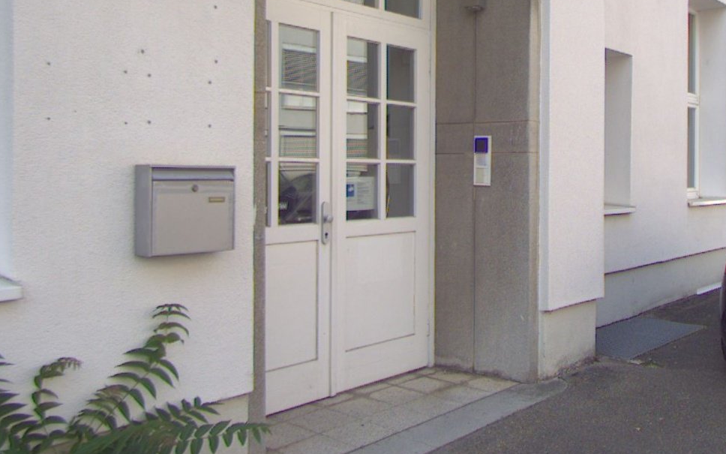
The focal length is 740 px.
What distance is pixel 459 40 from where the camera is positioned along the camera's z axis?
508 centimetres

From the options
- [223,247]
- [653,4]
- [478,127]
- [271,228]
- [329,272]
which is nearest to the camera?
[223,247]

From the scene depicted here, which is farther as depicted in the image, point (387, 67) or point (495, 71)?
point (387, 67)

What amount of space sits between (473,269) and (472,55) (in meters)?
1.45

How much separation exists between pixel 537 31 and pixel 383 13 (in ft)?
3.46

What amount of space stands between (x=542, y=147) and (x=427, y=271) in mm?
1225

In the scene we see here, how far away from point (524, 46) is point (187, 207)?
2745 mm

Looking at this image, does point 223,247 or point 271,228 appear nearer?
point 223,247

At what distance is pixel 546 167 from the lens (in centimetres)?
491

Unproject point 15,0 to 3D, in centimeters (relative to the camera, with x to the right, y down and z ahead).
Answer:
(-113, -72, 257)

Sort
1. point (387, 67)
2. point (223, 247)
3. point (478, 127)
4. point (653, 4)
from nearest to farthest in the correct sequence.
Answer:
point (223, 247), point (478, 127), point (387, 67), point (653, 4)

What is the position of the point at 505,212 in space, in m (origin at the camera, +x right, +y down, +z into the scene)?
(0.97, -0.09, 4.95)

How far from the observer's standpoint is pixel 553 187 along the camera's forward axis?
5001 millimetres

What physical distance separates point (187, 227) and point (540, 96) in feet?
9.21

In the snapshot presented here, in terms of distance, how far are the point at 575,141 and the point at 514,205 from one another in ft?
2.36

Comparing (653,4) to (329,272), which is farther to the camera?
(653,4)

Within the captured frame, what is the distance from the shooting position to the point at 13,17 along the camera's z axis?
8.43ft

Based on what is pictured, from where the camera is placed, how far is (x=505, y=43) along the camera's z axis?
4.87m

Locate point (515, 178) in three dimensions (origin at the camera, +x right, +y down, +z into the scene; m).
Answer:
(1.04, -0.31, 4.91)

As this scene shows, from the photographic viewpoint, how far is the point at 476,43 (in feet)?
16.5

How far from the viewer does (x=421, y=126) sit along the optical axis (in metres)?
5.30

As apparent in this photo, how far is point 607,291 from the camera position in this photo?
6774mm

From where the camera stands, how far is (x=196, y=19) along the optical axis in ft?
9.86
